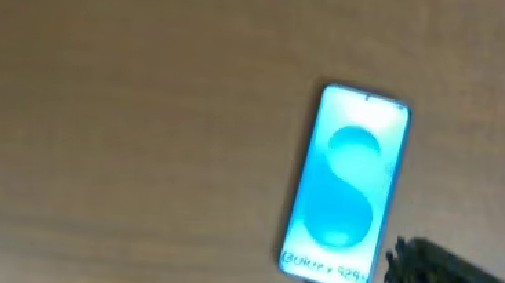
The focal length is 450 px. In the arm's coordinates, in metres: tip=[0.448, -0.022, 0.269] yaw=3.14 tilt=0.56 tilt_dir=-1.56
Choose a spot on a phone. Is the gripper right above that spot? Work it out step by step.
Phone: at (362, 120)
Spot straight below the gripper: (197, 176)
Offset right in the image ≈ 0.131 m
Offset up in the image ≈ 0.046 m
Image right, in the arm's axes = (cos(yaw), sin(yaw)) = (cos(3.14), sin(3.14)) = (-1.000, 0.002)
Image up, in the arm's axes = (-sin(yaw), cos(yaw)) = (-0.002, -1.000)
Move = offset right * image right + offset up * image up = 0.131 * (-1.000, 0.002) + 0.046 * (-0.002, -1.000) = (-0.131, -0.046) m
New position = tip + move = (0.448, -0.022) + (-0.131, -0.046) = (0.317, -0.068) m
Length of the move = sqrt((-0.131)^2 + (-0.046)^2) = 0.139 m
Lined up (within 0.02 m)? 0.139 >= 0.02, so no
